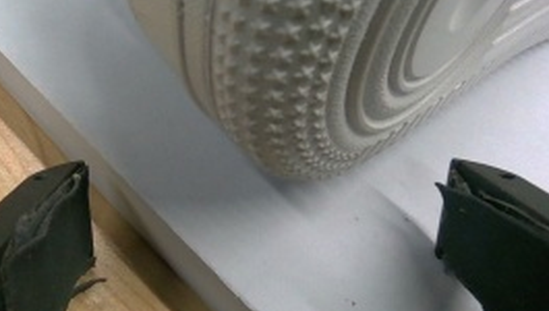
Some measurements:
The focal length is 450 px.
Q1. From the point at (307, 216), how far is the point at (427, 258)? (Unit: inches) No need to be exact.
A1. approximately 1 in

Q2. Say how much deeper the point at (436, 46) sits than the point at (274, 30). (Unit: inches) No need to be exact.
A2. approximately 1 in

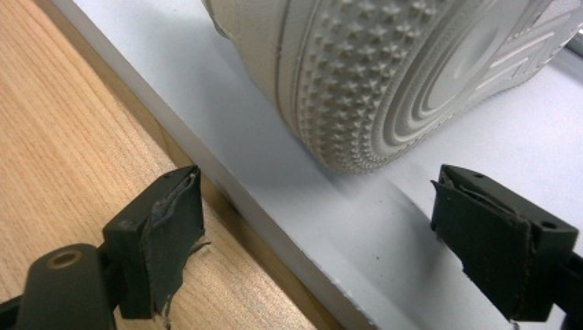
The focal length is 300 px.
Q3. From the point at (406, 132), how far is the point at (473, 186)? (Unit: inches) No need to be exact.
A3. approximately 1 in

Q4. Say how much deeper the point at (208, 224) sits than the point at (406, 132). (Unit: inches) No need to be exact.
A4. approximately 1 in

